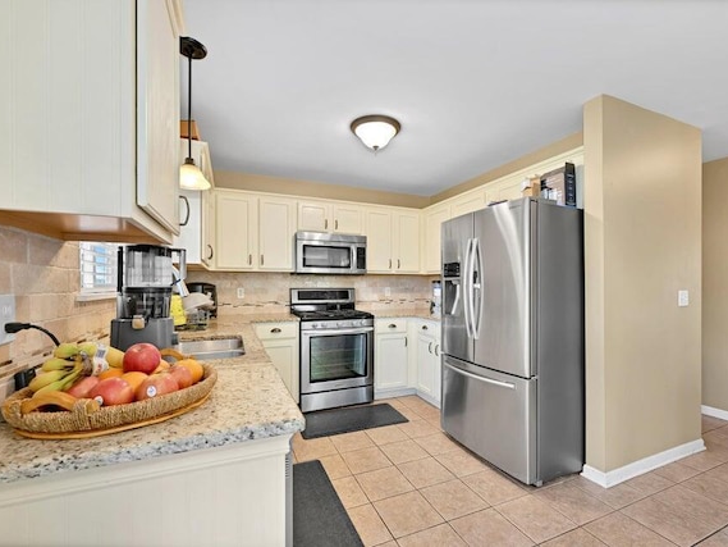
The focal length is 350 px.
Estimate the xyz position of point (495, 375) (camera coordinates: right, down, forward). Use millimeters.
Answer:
(888, 687, 2335)

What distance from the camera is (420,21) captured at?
5.21ft

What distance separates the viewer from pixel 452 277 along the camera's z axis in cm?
279

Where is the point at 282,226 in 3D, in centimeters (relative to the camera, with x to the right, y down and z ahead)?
(-84, -49, 368)

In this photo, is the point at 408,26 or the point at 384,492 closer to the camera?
the point at 408,26

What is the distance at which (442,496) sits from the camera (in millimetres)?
2067

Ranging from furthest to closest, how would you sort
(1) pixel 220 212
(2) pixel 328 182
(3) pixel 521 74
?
(2) pixel 328 182 → (1) pixel 220 212 → (3) pixel 521 74

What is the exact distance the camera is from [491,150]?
3.11m

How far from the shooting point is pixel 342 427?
10.0ft

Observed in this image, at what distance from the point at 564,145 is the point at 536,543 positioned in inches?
108

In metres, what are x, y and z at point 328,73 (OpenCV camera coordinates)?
(-0.20, -1.13, 2.01)

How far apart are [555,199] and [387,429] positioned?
88.8 inches

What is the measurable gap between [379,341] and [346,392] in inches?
24.3

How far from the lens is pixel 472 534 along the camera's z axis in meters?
1.75

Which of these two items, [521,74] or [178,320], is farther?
[178,320]

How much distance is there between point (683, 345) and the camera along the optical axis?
98.1 inches

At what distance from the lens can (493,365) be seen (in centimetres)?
235

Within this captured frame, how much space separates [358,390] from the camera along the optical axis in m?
3.59

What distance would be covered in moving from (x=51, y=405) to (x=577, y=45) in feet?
8.02

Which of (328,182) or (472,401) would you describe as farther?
(328,182)

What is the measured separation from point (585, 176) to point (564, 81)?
601mm

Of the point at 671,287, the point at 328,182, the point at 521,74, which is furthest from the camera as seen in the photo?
the point at 328,182

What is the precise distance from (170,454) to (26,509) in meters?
0.26
